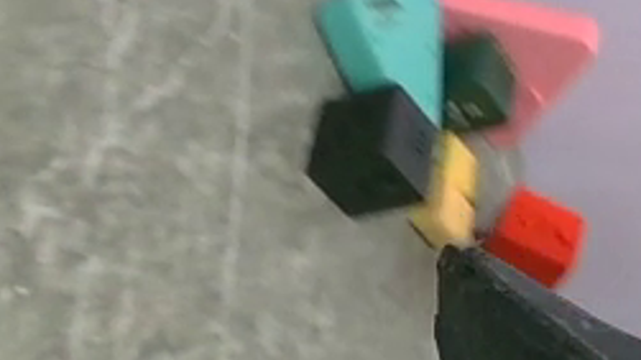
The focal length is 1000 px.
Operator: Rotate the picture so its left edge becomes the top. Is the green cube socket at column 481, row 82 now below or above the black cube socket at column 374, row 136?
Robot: below
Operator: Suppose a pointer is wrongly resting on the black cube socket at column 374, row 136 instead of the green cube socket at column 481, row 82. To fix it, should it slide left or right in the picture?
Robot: right
